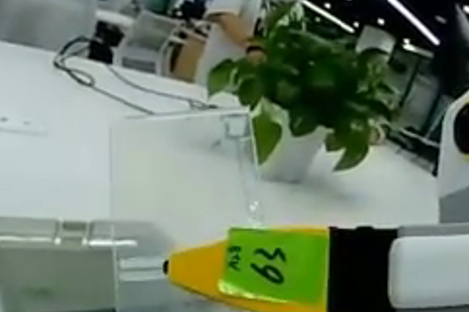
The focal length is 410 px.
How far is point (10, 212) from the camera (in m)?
0.362
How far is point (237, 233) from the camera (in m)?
0.115
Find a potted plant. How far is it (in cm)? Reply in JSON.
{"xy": [316, 95], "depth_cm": 67.7}
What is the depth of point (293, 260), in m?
0.107
